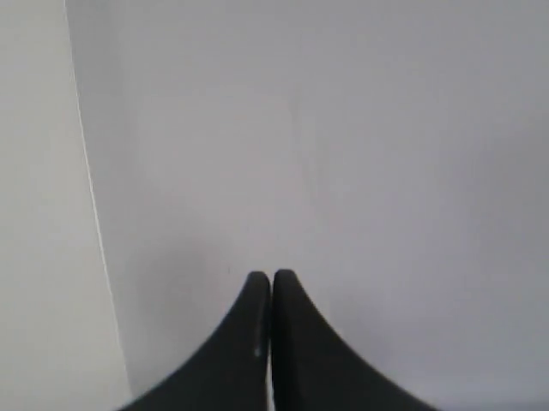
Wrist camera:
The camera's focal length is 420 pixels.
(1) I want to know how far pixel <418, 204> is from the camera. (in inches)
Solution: 21.4 in from the camera.
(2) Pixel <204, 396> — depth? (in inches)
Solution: Roughly 2.4 in from the viewpoint.
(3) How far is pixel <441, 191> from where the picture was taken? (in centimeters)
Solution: 53.3 cm or so.
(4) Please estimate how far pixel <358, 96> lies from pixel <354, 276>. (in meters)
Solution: Roughly 0.242 m.
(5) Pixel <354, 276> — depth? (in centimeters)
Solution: 58.2 cm or so.
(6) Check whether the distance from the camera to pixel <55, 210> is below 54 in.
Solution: yes
